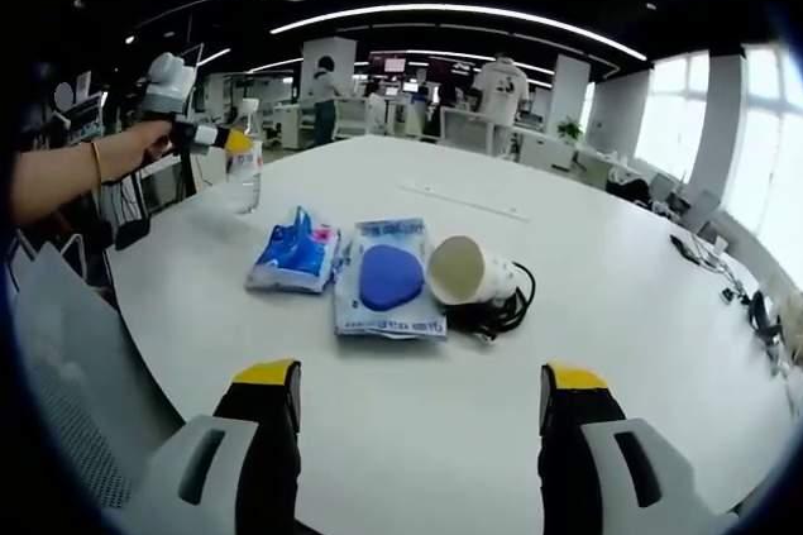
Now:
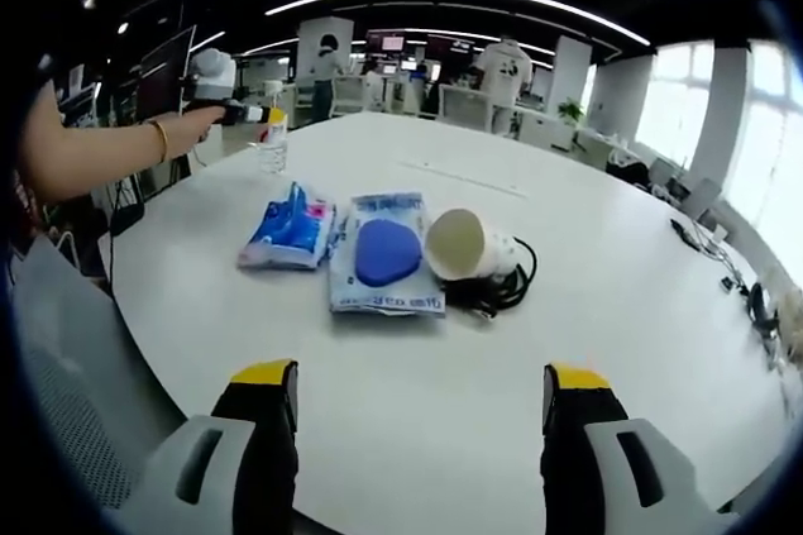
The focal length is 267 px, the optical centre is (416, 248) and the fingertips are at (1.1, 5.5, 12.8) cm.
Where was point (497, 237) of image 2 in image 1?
[497, 262]
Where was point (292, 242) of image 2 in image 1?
[298, 266]
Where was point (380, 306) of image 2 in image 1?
[383, 330]
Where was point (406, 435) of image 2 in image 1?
[408, 452]
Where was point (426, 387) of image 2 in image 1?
[428, 407]
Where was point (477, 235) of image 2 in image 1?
[477, 262]
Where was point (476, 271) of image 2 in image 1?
[476, 296]
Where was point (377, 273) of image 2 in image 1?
[381, 298]
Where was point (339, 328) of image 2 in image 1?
[344, 350]
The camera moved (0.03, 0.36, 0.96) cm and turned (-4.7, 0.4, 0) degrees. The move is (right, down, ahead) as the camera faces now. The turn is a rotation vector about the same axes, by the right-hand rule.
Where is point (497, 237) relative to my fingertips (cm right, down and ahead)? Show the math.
In image 1: (497, 262)
Lens distortion: small
With the camera's turn undone = (497, 262) rotated by (4.7, -0.4, 0) degrees = (495, 240)
Parallax in y = 240 - 237 = 3 px, too small to triangulate
Estimated depth: about 24.3 cm
Right of the camera: about 7.6 cm
Down from the camera: about -1.1 cm
From the fingertips = (right, down, depth) - fingertips = (7.6, -1.1, 24.3) - (1.1, 5.5, 12.8) = (6.5, -6.6, 11.5) cm
Would closing now pinch that exact spot? no
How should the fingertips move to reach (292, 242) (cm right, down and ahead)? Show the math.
In image 1: (298, 266)
Lens distortion: small
With the camera's turn undone = (298, 266) rotated by (4.7, -0.4, 0) degrees = (296, 244)
Parallax in x = 296 - 292 = 4 px, too small to triangulate
Estimated depth: about 28.3 cm
Right of the camera: about -14.2 cm
Down from the camera: about -0.7 cm
From the fingertips = (right, down, depth) - fingertips = (-14.2, -0.7, 28.3) - (1.1, 5.5, 12.8) = (-15.3, -6.2, 15.5) cm
Would closing now pinch that exact spot? no
